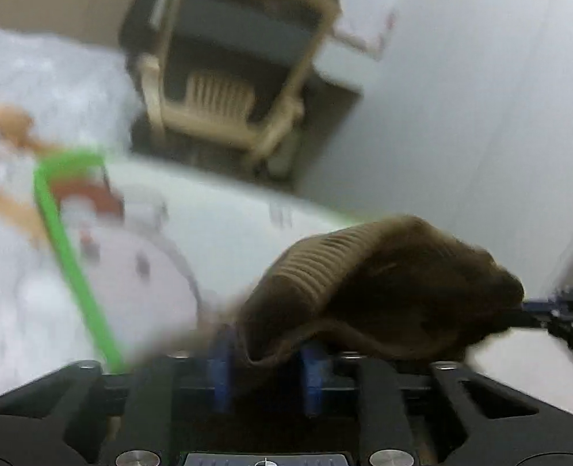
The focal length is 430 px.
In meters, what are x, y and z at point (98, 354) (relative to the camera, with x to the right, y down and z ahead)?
(-0.130, 0.085, 0.271)

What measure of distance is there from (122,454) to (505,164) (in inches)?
45.97

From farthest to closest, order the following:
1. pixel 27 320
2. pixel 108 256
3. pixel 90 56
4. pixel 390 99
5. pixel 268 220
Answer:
pixel 390 99, pixel 90 56, pixel 268 220, pixel 108 256, pixel 27 320

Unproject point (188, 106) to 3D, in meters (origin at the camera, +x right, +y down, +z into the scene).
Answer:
(-0.269, -0.350, 1.132)

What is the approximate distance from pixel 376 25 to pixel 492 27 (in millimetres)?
634

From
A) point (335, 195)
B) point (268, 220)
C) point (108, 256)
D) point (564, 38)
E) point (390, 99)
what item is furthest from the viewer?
point (335, 195)

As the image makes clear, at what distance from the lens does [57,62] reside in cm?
89.5

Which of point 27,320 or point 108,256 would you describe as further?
point 108,256

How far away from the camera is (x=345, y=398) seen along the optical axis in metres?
0.091

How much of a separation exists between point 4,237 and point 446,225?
1.141 m

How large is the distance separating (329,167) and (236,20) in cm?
89.9

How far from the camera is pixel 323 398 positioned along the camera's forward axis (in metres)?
0.092

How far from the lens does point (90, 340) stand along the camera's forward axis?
278 millimetres

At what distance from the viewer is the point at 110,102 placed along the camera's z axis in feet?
2.460

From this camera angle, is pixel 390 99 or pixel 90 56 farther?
pixel 390 99

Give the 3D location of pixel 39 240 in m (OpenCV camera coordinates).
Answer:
(-0.222, 0.007, 0.341)

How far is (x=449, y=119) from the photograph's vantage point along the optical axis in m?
1.237

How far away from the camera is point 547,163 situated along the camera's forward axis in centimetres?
90.8

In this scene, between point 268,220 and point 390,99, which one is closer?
point 268,220

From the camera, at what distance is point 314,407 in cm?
9.3

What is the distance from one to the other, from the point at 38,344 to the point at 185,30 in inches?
39.85

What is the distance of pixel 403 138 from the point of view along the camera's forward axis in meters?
1.430

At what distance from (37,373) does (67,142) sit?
0.395 meters
